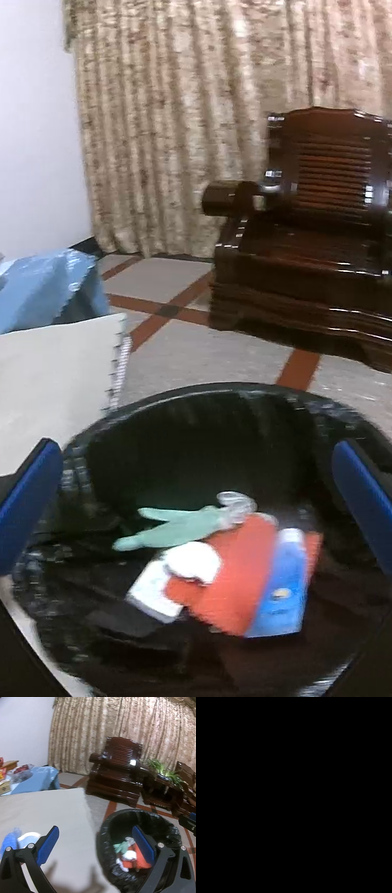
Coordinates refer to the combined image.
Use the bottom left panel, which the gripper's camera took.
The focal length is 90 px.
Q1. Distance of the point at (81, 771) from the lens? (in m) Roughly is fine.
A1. roughly 2.2 m

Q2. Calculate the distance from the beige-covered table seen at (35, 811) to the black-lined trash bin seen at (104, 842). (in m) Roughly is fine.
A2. roughly 0.3 m

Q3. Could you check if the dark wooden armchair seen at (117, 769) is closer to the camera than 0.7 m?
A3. no

